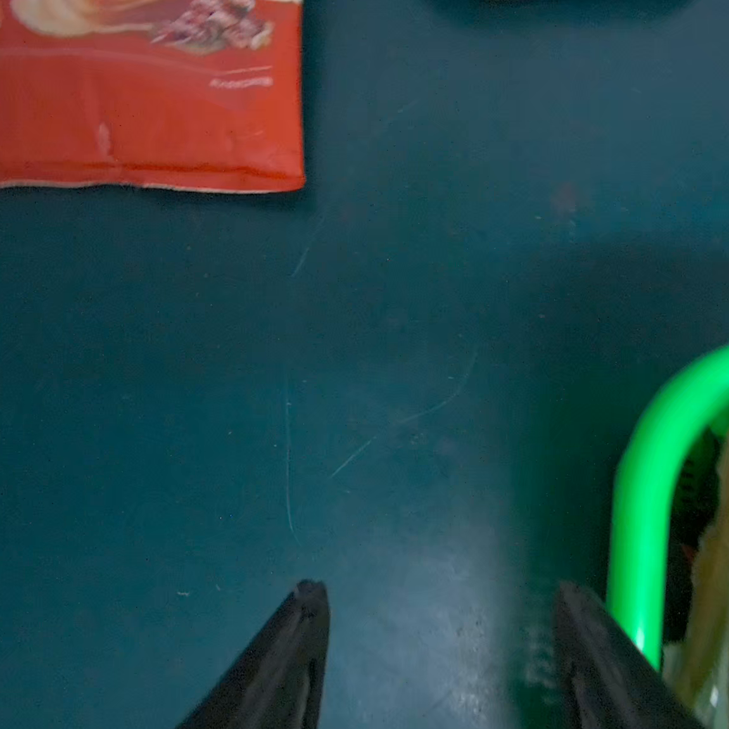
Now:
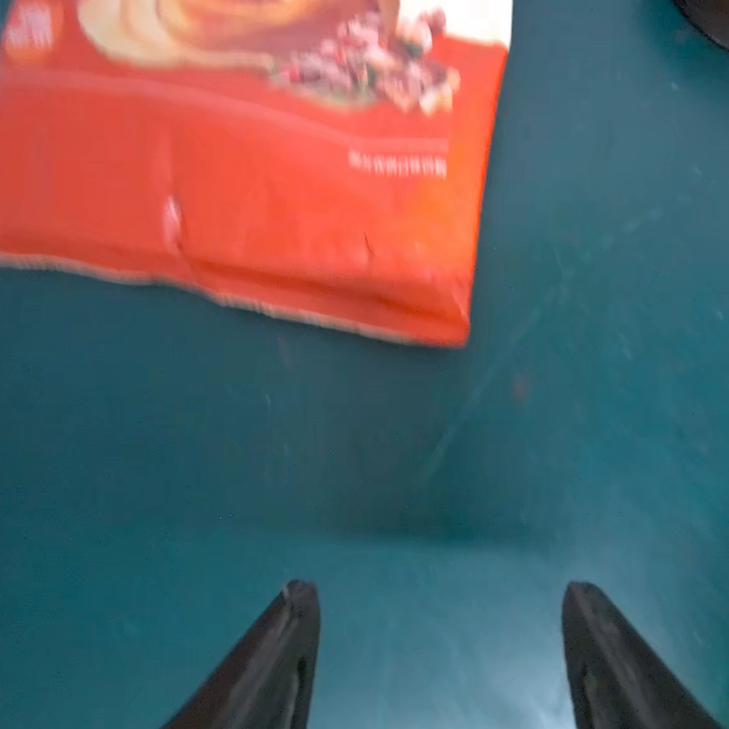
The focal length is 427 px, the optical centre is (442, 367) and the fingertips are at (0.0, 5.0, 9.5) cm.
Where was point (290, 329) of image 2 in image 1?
[194, 203]
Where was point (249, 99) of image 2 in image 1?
[140, 53]
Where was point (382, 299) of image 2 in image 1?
[247, 170]
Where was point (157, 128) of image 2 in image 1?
[81, 79]
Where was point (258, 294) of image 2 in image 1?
[168, 180]
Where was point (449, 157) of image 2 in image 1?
[273, 74]
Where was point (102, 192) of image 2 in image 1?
[53, 125]
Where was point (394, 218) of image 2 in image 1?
[244, 117]
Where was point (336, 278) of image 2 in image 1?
[215, 161]
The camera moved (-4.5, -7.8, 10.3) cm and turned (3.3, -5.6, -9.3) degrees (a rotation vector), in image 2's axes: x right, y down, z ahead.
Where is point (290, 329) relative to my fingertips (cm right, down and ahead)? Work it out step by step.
Same point in image 1: (194, 203)
Lens distortion: small, but non-square pixels can throw off triangulation
Depth by eye ≈ 15.5 cm
Right of the camera = (x − centre x) × depth ÷ focal length = (290 − 442) × 15.5 ÷ 427 = -5.5 cm
Down from the camera = (y − centre y) × depth ÷ focal length = (329 − 367) × 15.5 ÷ 427 = -1.4 cm
Offset = (right, down, depth) − fingertips = (-5.5, -1.4, 15.5) − (0.0, 5.0, 9.5) = (-5.5, -6.4, 6.0) cm
Between the fingers? no
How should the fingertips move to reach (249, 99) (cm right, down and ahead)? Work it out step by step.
Same point in image 1: (140, 53)
Lens distortion: small, but non-square pixels can throw off triangulation
Depth by eye ≈ 13.8 cm
Right of the camera ≈ -6.2 cm
Down from the camera ≈ -8.1 cm
Offset = (right, down, depth) − fingertips = (-6.2, -8.1, 13.8) − (0.0, 5.0, 9.5) = (-6.2, -13.1, 4.3) cm
Between the fingers? no
